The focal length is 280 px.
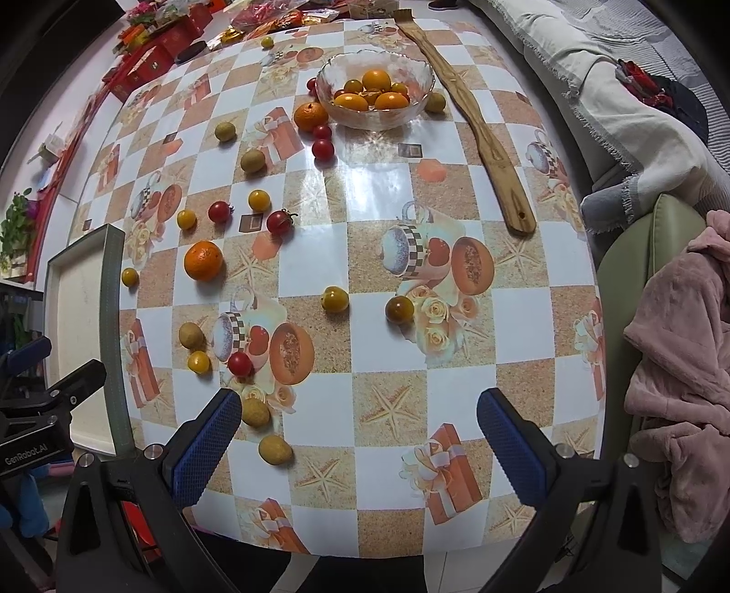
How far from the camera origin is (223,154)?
0.272 meters

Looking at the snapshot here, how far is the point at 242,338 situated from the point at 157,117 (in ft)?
1.439

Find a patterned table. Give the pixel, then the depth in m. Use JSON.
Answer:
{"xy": [365, 192], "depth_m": 0.250}

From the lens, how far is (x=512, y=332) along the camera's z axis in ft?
0.730

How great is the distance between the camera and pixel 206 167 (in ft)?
0.892

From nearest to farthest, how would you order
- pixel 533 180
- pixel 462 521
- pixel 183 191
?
1. pixel 462 521
2. pixel 533 180
3. pixel 183 191

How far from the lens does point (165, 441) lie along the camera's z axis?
236 millimetres

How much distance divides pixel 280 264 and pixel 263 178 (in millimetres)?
103

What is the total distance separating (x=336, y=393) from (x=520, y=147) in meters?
0.323

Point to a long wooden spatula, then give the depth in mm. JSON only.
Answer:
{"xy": [484, 137], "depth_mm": 239}

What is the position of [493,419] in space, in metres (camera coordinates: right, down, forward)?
(0.048, 0.038, 0.087)

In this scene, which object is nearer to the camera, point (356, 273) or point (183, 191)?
point (356, 273)

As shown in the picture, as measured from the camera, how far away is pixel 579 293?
213 mm

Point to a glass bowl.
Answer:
[375,89]

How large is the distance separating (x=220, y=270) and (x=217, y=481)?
21.8 cm

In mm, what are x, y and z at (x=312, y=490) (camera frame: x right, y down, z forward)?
(-42, 165, 219)

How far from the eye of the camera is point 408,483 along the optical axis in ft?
0.700

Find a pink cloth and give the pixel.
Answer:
(685,365)

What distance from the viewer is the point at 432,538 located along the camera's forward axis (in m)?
0.199

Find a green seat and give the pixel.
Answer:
(639, 256)

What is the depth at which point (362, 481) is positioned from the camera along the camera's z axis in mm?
217

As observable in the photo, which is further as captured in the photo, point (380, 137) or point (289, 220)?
point (380, 137)

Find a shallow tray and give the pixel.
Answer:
[78,319]
